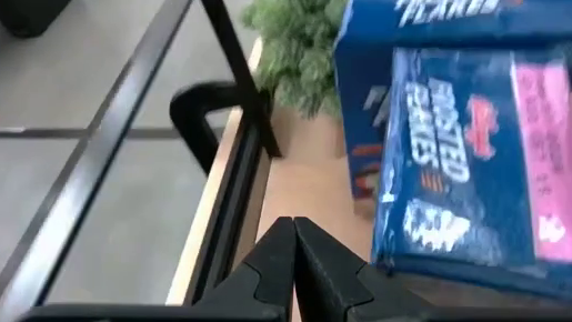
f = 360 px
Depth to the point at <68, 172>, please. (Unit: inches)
62.4 inches.

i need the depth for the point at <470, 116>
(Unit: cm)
9.2 centimetres.

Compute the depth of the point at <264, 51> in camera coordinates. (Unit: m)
0.236 metres.

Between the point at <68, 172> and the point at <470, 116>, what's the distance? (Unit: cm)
182.5 centimetres.

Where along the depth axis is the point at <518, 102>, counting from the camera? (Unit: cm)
9.2 centimetres.

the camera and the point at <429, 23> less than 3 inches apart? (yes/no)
No.

